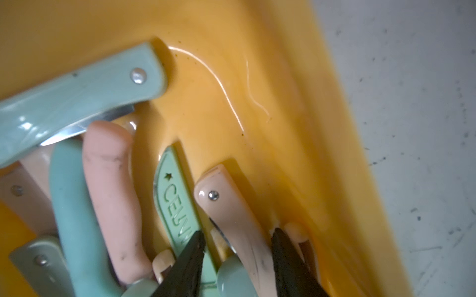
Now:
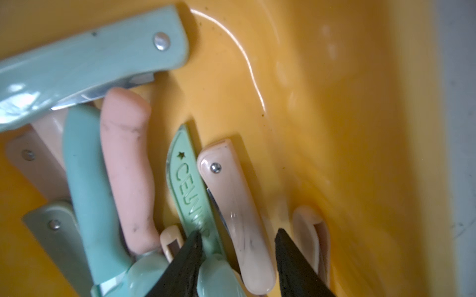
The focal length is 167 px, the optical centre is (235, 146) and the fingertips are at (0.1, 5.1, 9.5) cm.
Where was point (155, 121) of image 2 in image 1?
[139, 146]
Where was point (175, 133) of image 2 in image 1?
[161, 155]
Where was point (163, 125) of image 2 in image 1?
[147, 150]
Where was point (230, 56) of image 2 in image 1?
[206, 82]
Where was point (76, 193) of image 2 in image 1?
[62, 225]
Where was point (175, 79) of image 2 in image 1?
[156, 107]
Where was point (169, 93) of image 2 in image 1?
[151, 121]
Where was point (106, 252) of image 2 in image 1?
[95, 285]
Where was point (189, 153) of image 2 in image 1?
[176, 174]
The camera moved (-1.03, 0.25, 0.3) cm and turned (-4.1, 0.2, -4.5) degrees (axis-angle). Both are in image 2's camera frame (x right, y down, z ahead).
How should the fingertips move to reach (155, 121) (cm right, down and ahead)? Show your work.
In image 1: (139, 146)
Lens distortion: small
Without the rotation = (139, 146) rotated by (4.1, -0.2, 4.5) degrees = (139, 126)
Disparity in x = 139 - 155 = -16 px
Pixels from centre = 139 - 235 = -96 px
Depth = (focal length × move right - pixels from centre × move ahead) / disparity = (167 × (-1.03) - (-96) × 0.3) / (-16) = (-172.01 - (-28.8)) / (-16) = -143.21 / (-16) = 9.0 cm
Right of the camera = (x - centre x) × depth / focal length = (155 - 235) × 9.0 / 167 = -4.3 cm
Down from the camera = (y - centre y) × depth / focal length = (121 - 146) × 9.0 / 167 = -1.3 cm
Offset = (right, down, depth) - fingertips = (-4.3, -1.3, 9.0) - (0.1, 5.1, 9.5) = (-4.4, -6.4, -0.5) cm
Is that point where the fingertips would close? no
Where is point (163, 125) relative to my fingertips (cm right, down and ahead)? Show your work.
In image 1: (147, 150)
Lens distortion: small
Without the rotation = (147, 150) rotated by (4.1, -0.2, 4.5) degrees = (146, 131)
Disparity in x = 146 - 163 = -17 px
Pixels from centre = 146 - 235 = -89 px
Depth = (focal length × move right - pixels from centre × move ahead) / disparity = (167 × (-1.03) - (-89) × 0.3) / (-17) = (-172.01 - (-26.7)) / (-17) = -145.31 / (-17) = 8.5 cm
Right of the camera = (x - centre x) × depth / focal length = (163 - 235) × 8.5 / 167 = -3.7 cm
Down from the camera = (y - centre y) × depth / focal length = (125 - 146) × 8.5 / 167 = -1.1 cm
Offset = (right, down, depth) - fingertips = (-3.7, -1.1, 8.5) - (0.1, 5.1, 9.5) = (-3.8, -6.2, -1.0) cm
Is that point where the fingertips would close? no
